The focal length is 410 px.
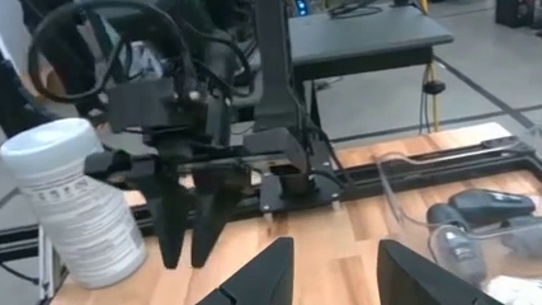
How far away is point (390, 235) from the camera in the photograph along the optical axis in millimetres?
545

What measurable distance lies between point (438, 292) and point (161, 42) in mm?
285

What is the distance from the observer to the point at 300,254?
550 millimetres

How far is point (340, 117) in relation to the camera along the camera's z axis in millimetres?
3232

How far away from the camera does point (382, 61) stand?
92.0 centimetres

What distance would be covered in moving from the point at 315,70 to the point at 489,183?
1.521 ft

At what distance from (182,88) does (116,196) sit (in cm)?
32.8

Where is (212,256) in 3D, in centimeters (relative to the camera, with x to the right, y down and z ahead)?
(-8.2, 14.8, 58.8)

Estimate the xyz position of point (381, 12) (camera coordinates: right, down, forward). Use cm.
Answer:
(33.3, -41.8, 123.5)

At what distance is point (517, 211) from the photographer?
0.493 meters

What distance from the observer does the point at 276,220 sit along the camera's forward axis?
2.087 feet

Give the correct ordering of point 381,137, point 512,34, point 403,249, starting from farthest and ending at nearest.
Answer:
point 512,34 → point 381,137 → point 403,249

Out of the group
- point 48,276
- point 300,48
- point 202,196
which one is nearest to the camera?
point 202,196

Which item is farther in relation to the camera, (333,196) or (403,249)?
(333,196)

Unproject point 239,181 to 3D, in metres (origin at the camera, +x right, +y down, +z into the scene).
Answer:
(-0.024, 0.023, 0.330)

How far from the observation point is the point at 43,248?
602 mm

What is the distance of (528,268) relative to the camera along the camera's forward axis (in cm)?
43.4

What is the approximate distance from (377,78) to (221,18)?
146.67 inches

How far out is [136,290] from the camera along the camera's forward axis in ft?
1.826

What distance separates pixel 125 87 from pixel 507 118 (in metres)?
2.954

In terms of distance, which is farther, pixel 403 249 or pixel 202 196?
pixel 202 196

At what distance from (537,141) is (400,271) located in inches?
26.16

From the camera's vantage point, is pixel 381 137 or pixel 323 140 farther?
pixel 381 137
